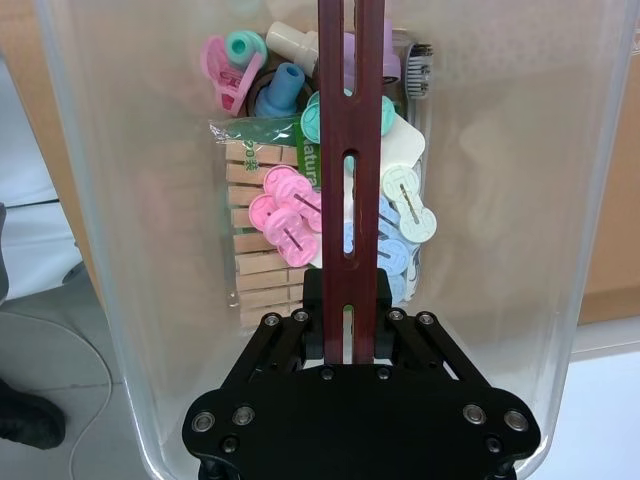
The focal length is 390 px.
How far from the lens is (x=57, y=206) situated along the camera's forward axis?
1.434ft

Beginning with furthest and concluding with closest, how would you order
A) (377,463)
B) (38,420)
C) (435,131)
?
1. (38,420)
2. (435,131)
3. (377,463)

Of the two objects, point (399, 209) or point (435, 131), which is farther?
point (435, 131)

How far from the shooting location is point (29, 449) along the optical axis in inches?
38.98

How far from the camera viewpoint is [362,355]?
152mm

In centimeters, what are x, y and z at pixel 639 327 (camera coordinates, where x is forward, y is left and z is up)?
(34.0, -28.1, -7.6)

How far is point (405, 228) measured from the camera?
0.232 metres

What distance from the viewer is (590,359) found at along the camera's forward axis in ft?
1.041

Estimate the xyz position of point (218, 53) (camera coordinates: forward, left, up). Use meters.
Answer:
(0.241, 0.061, 0.115)

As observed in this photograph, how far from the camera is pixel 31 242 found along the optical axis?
0.450 m

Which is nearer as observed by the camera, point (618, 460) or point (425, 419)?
point (425, 419)

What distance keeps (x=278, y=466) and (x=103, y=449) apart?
116.5cm

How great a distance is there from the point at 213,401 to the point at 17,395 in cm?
108.9

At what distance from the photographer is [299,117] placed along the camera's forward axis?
0.813ft

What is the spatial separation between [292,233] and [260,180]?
40 millimetres

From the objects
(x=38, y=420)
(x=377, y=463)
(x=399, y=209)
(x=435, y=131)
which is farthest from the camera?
(x=38, y=420)

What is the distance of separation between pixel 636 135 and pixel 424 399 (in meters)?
0.303

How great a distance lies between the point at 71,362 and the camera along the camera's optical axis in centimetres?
91.7

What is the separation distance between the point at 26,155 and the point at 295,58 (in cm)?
33.2

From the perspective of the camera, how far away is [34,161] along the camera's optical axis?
16.14 inches

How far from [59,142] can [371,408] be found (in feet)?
0.954

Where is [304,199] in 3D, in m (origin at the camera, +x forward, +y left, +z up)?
(0.238, 0.008, 0.025)

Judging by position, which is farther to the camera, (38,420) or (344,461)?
(38,420)
